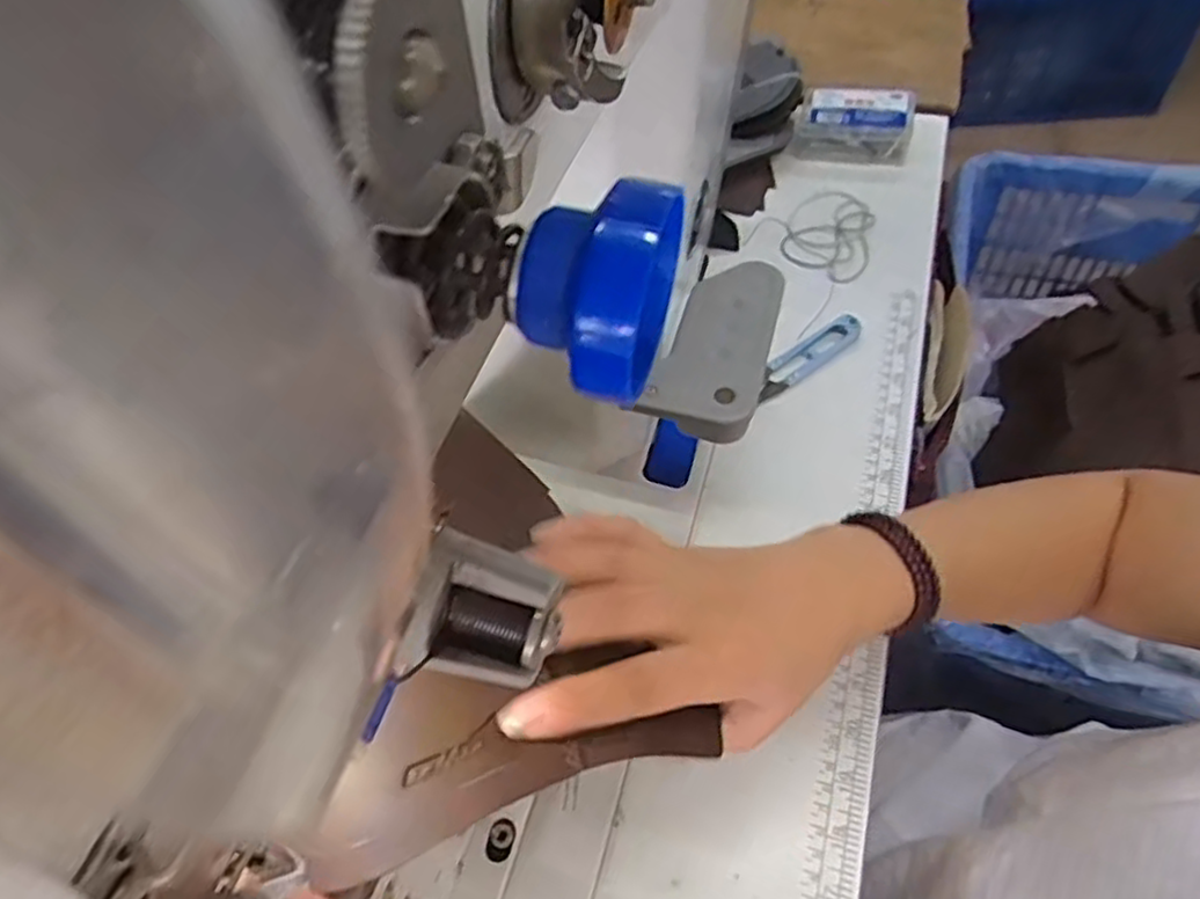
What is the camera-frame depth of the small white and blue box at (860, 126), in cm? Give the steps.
Opposite edges: (794, 123), (912, 127)
Physical span across the line of sight ~ 9.9 cm
Span in the image = sqrt((912 - 794)**2 + (127 - 123)**2) = 118 px
Focal length ~ 800 px
Distance from the camera = focal length * physical span / span in the image = 800 * 9.9 / 118 = 67.1 cm
